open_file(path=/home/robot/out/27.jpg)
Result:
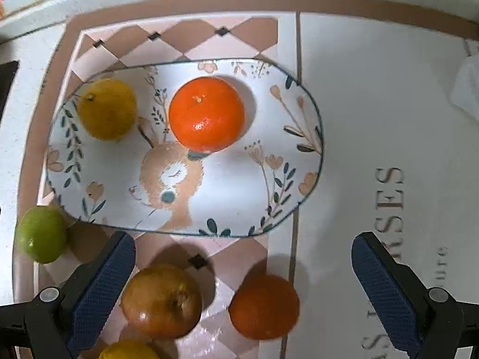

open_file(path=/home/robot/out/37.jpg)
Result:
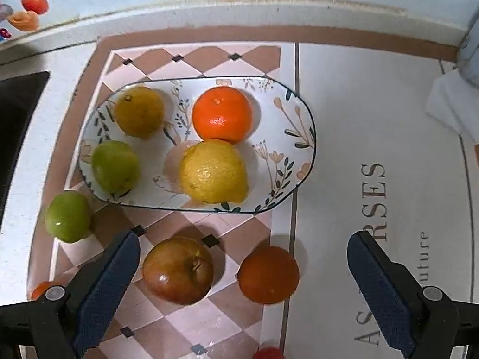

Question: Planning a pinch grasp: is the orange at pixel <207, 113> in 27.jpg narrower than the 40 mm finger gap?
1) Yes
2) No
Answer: 2) No

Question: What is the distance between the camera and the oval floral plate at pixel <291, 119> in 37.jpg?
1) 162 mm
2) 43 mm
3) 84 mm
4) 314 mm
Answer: 4) 314 mm

